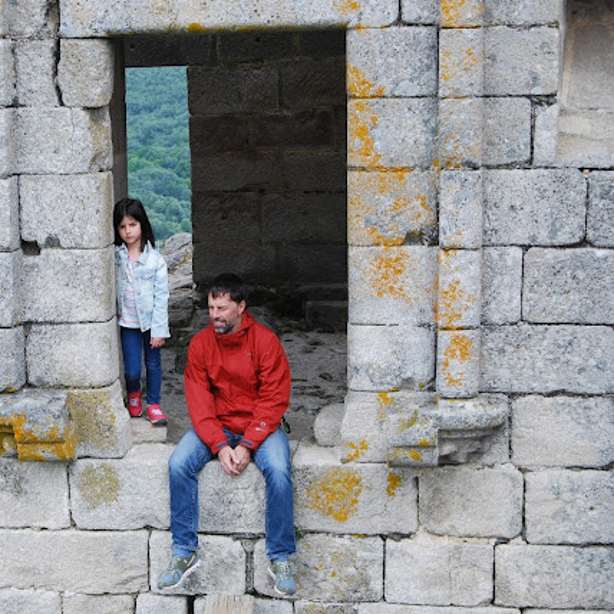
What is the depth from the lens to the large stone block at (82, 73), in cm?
595.3
